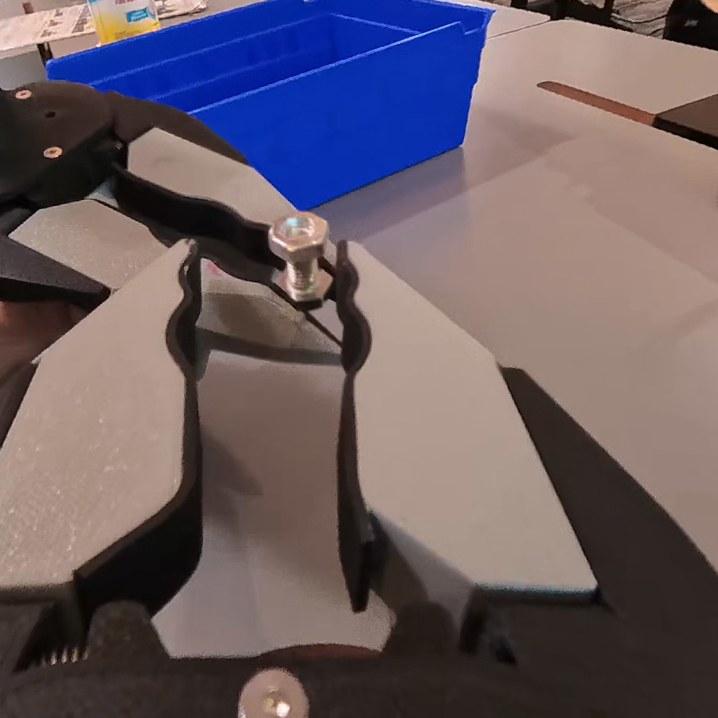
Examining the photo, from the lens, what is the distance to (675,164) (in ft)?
1.459

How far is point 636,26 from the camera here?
3.029 metres

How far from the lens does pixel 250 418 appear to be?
285 millimetres

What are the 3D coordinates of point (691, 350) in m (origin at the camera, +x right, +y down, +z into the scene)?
(0.153, -0.007, 0.311)

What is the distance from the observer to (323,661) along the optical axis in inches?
2.21

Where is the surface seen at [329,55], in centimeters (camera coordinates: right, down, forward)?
(-3.5, -30.8, 56.7)

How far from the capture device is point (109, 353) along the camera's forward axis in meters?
0.091

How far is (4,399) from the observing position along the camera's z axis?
0.263 ft

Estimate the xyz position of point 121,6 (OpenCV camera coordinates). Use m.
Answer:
(-0.294, -0.434, 0.645)

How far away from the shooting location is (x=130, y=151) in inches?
7.12

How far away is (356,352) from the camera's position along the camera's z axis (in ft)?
0.346

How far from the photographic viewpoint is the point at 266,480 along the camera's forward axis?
259mm
